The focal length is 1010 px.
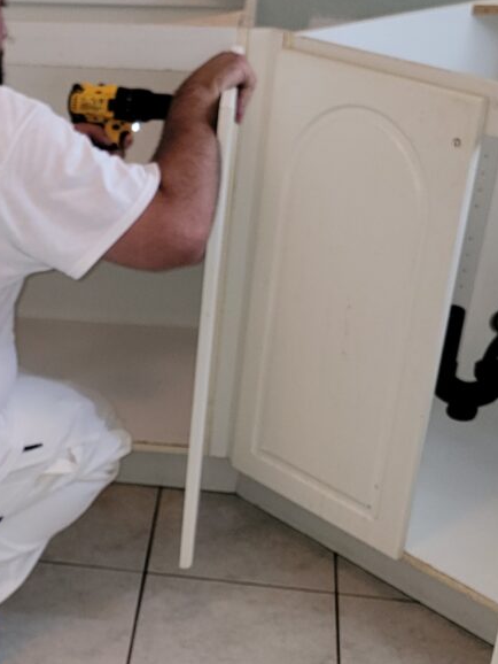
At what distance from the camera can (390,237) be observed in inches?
56.1

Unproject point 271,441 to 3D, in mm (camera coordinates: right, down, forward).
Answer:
(36, 181, 1700)

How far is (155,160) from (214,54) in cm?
26

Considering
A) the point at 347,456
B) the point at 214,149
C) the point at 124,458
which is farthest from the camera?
the point at 124,458

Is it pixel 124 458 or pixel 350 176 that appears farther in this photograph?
pixel 124 458

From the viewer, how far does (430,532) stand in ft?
5.37

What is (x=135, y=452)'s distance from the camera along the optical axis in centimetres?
185

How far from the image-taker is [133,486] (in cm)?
190

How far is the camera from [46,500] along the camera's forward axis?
147 centimetres

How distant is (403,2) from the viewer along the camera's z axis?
6.59 ft

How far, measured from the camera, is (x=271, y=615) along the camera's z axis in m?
1.63

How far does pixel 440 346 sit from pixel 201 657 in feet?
1.90

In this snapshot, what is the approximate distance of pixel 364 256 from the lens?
146 cm

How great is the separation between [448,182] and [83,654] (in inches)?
33.9

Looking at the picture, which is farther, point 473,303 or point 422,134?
point 473,303

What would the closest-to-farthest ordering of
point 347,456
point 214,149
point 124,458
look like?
point 214,149
point 347,456
point 124,458

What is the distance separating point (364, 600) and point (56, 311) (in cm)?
93

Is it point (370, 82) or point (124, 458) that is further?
point (124, 458)

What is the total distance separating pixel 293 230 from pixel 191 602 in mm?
612

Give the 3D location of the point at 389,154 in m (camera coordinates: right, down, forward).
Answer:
(0.19, -0.25, 1.39)

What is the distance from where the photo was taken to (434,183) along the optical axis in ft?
4.44

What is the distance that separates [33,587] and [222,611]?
304mm

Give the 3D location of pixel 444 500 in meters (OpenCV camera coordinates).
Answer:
(0.32, 0.28, 1.72)
